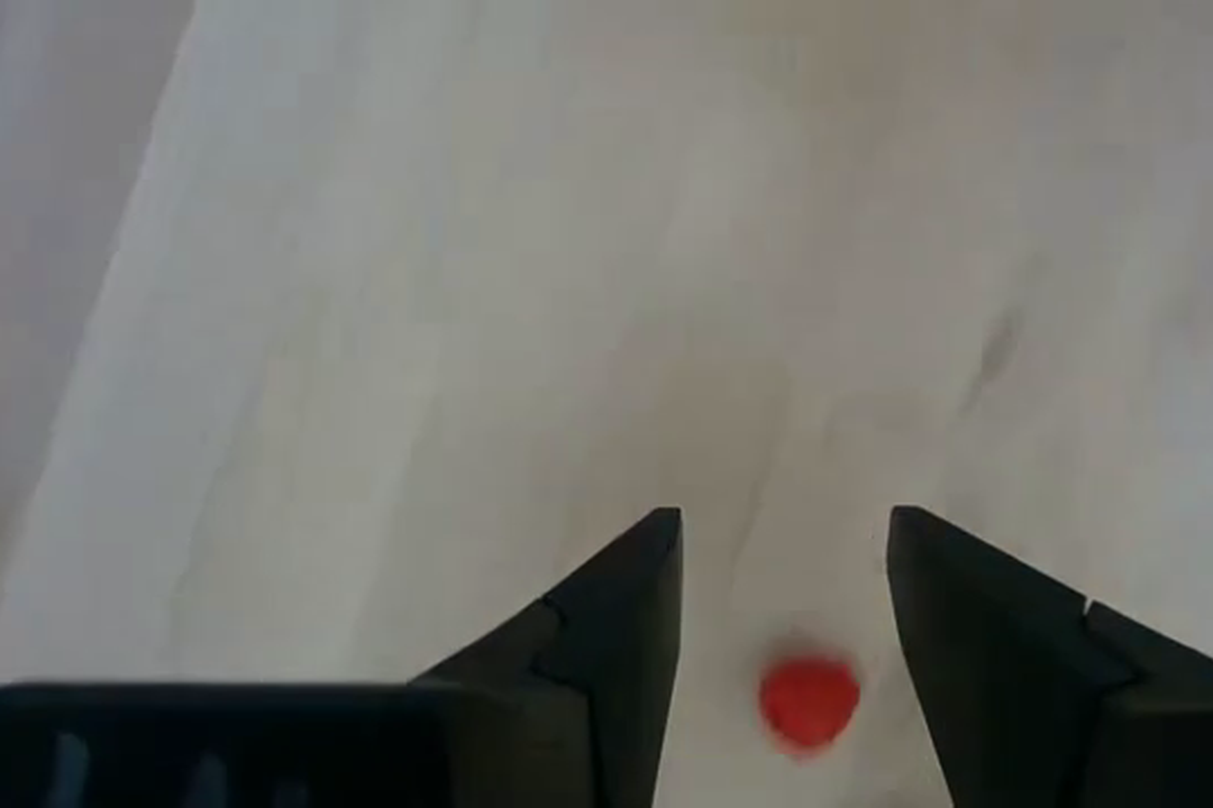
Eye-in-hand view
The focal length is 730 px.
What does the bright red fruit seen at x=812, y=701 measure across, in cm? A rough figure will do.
The breadth of the bright red fruit seen at x=812, y=701 is about 3 centimetres.
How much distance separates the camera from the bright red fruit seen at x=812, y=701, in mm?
The bright red fruit seen at x=812, y=701 appears at a camera distance of 205 millimetres.
